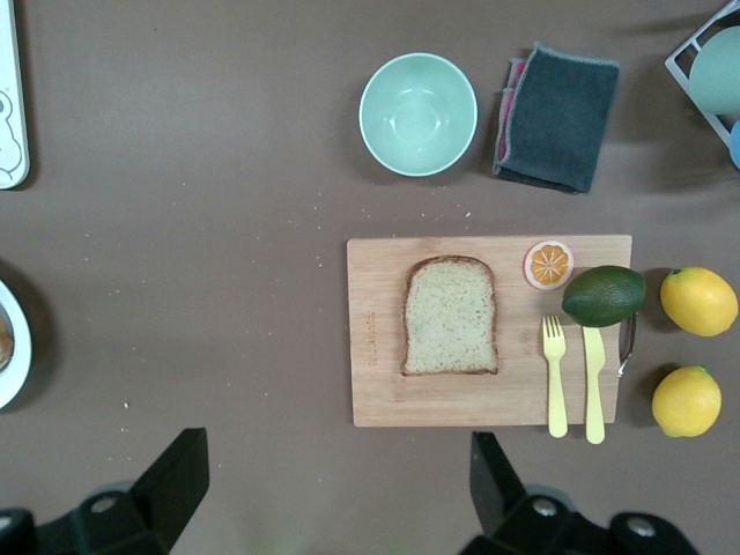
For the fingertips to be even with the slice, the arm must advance 0.355 m.
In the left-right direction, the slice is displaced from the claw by 0.102 m to the right.
